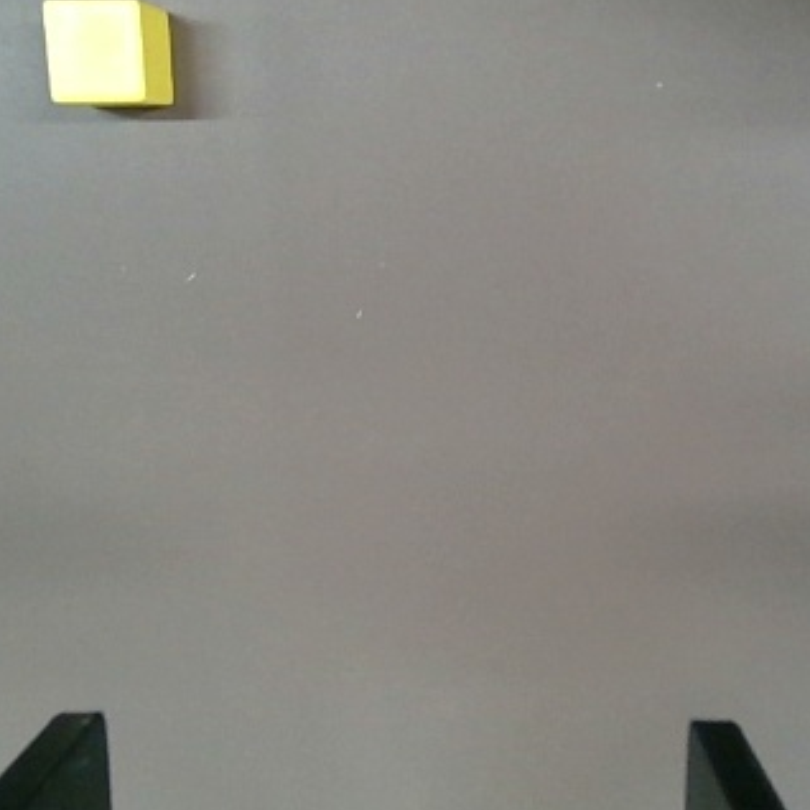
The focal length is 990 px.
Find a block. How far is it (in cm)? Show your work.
Position in the image: (110, 49)
Opposite edges: (47, 53), (171, 53)
Span in the image = 171 - 47 = 124 px
Actual span ≈ 6.2 cm
Depth = focal length × actual span / span in the image = 990 × 6.2 / 124 = 49.5 cm
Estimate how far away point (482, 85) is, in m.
0.54
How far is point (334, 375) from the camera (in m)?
0.58
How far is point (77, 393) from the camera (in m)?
0.58
